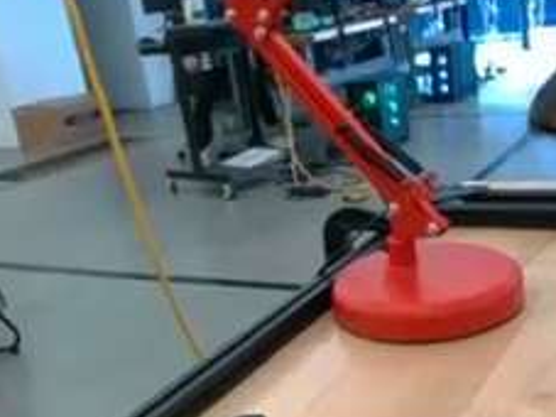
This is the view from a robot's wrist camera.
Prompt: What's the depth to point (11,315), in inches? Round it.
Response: 122 in

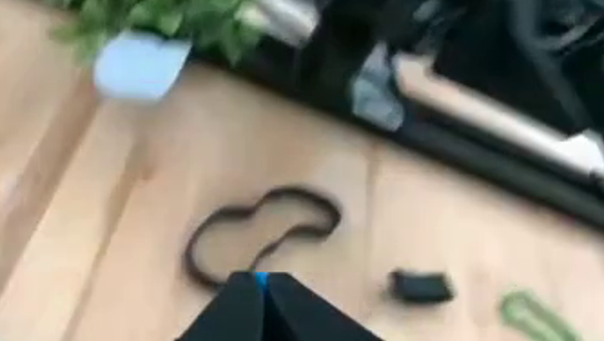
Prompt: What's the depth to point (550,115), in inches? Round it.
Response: 12 in

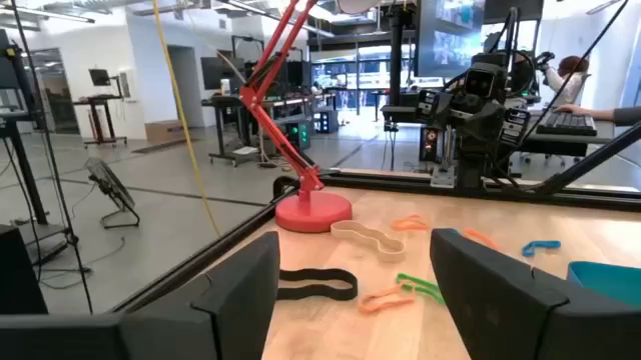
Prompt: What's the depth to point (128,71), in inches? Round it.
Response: 207 in

